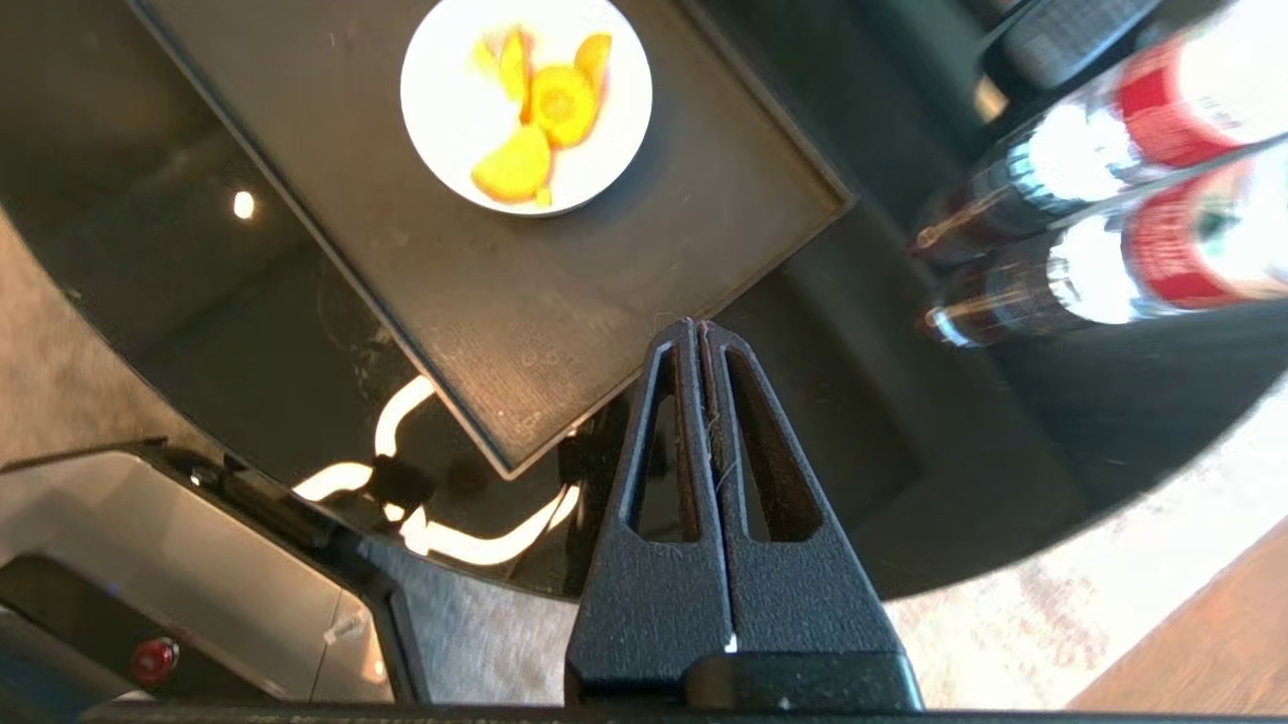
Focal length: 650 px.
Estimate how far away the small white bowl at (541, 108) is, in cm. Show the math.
Physical size ≈ 12.4 cm
Endpoints: (403, 108), (650, 108)
Size in the image = 650 - 403 = 247 px
Distance = focal length * physical size / size in the image = 650 * 12.4 / 247 = 32.6 cm
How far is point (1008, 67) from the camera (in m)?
0.398
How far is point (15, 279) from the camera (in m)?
0.770
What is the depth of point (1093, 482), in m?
0.382
